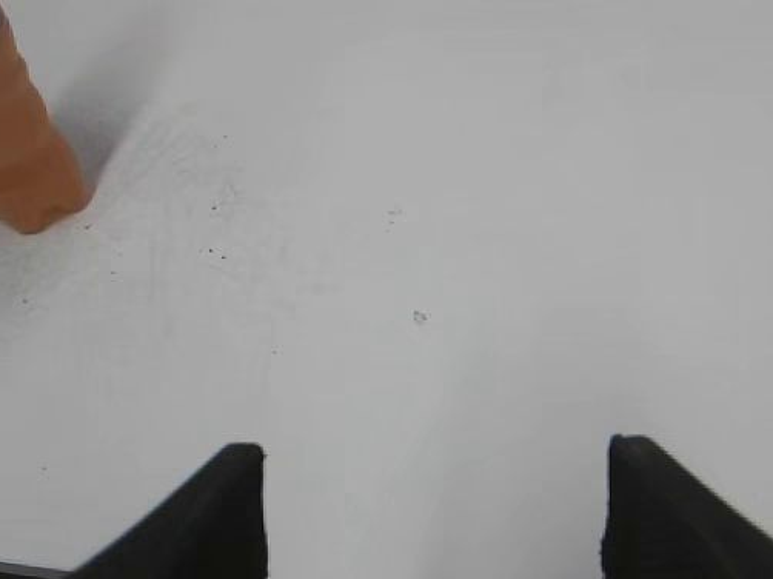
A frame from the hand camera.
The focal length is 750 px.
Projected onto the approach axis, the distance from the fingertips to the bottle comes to 331 mm.
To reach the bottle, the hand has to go left.
